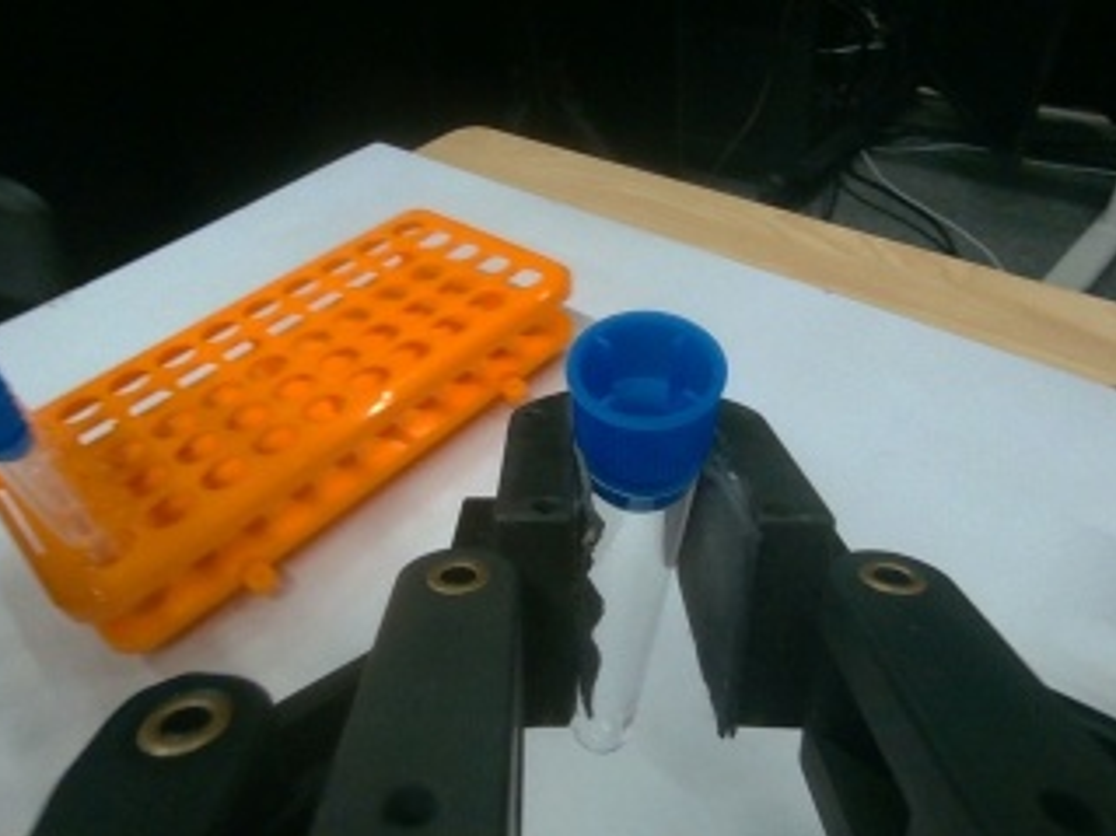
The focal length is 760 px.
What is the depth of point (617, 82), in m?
1.525
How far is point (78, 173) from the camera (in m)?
0.948
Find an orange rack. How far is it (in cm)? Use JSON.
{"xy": [243, 428], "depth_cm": 31.1}
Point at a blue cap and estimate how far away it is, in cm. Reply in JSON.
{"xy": [645, 362], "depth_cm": 7.2}
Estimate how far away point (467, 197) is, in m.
0.526
